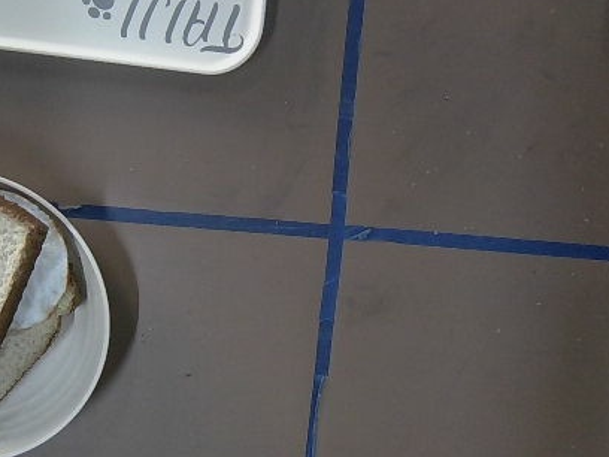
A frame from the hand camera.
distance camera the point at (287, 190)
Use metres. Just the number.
0.476
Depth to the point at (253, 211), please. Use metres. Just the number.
0.476
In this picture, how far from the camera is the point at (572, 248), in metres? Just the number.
0.489
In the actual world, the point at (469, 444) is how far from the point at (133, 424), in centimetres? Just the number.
24.1
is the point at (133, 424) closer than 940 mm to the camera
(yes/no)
Yes.
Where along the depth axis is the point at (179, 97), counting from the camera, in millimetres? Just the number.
466
